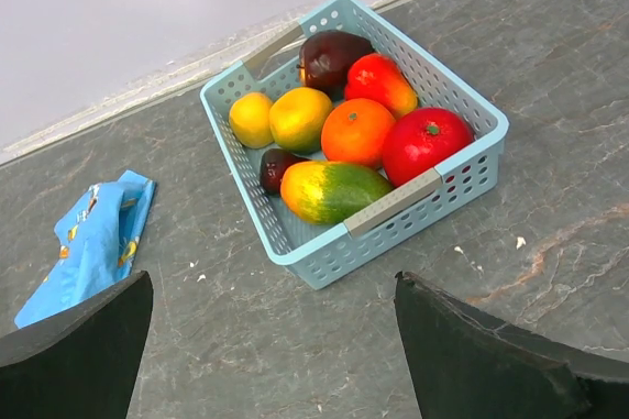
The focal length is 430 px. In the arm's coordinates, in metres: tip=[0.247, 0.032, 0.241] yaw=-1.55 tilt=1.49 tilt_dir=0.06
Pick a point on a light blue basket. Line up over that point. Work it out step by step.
Light blue basket: pixel (319, 254)
Spot straight below the gripper: (409, 403)
Gap right in the image ≈ -0.042 m
Gap up in the image ≈ 0.108 m
Image right, in the arm's axes = (cos(yaw), sin(yaw)) = (cos(-1.55), sin(-1.55)) = (0.021, -1.000)
Image up, in the arm's axes = (-sin(yaw), cos(yaw)) = (1.000, 0.021)
Move = gap right × image right + gap up × image up = -0.042 × (0.021, -1.000) + 0.108 × (1.000, 0.021) = (0.107, 0.044) m
New position = tip + move = (0.247, 0.032) + (0.107, 0.044) = (0.354, 0.076) m
Length of the move = √(0.107² + 0.044²) = 0.116 m
Lined up before moving (within 0.02 m)? 0.116 ≥ 0.02, so no
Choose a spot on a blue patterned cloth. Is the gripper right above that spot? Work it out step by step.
Blue patterned cloth: pixel (99, 232)
Spot straight below the gripper: (409, 403)
Gap right in the image ≈ -0.323 m
Gap up in the image ≈ 0.217 m
Image right, in the arm's axes = (cos(yaw), sin(yaw)) = (cos(-1.55), sin(-1.55)) = (0.021, -1.000)
Image up, in the arm's axes = (-sin(yaw), cos(yaw)) = (1.000, 0.021)
Move = gap right × image right + gap up × image up = -0.323 × (0.021, -1.000) + 0.217 × (1.000, 0.021) = (0.210, 0.328) m
New position = tip + move = (0.247, 0.032) + (0.210, 0.328) = (0.457, 0.360) m
Length of the move = √(0.210² + 0.328²) = 0.389 m
Lined up (within 0.02 m)? 0.389 ≥ 0.02, so no
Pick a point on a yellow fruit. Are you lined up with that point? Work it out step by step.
Yellow fruit: pixel (300, 112)
Spot straight below the gripper: (409, 403)
Gap right in the image ≈ -0.053 m
Gap up in the image ≈ 0.288 m
Image right, in the arm's axes = (cos(yaw), sin(yaw)) = (cos(-1.55), sin(-1.55)) = (0.021, -1.000)
Image up, in the arm's axes = (-sin(yaw), cos(yaw)) = (1.000, 0.021)
Move = gap right × image right + gap up × image up = -0.053 × (0.021, -1.000) + 0.288 × (1.000, 0.021) = (0.287, 0.059) m
New position = tip + move = (0.247, 0.032) + (0.287, 0.059) = (0.534, 0.091) m
Length of the move = √(0.287² + 0.059²) = 0.293 m
Lined up (within 0.02 m)? 0.293 ≥ 0.02, so no
